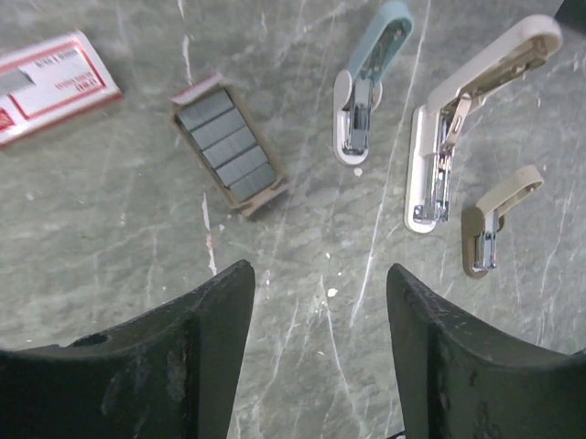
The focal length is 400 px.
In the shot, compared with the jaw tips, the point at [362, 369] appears lower.
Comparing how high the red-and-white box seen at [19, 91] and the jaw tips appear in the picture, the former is higher.
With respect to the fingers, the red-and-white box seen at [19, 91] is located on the left.
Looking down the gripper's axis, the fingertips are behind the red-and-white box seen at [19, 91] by 96 mm.
